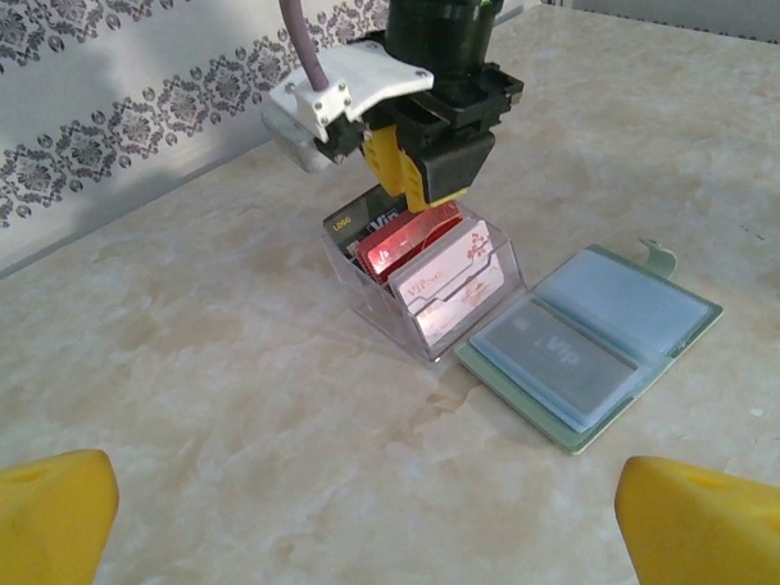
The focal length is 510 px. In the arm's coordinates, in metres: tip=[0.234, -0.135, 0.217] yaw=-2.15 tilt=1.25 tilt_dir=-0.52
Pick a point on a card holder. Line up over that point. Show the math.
Card holder: at (593, 349)
Where the gripper would land: below the picture
Offset right in the picture ≈ 0.120 m
Offset up in the picture ≈ 0.168 m
Picture right, in the arm's axes = (cos(yaw), sin(yaw)) = (cos(-2.15), sin(-2.15)) = (-0.547, -0.837)
Picture up, in the arm's axes = (-sin(yaw), cos(yaw)) = (0.837, -0.547)
Move = offset right × picture right + offset up × picture up = 0.120 × (-0.547, -0.837) + 0.168 × (0.837, -0.547) = (0.075, -0.192) m
Goal = tip + move = (0.234, -0.135) + (0.075, -0.192) = (0.309, -0.327) m
Length of the move = √(0.075² + (-0.192)²) = 0.206 m
Already lined up (within 0.02 m)? 0.206 ≥ 0.02, so no
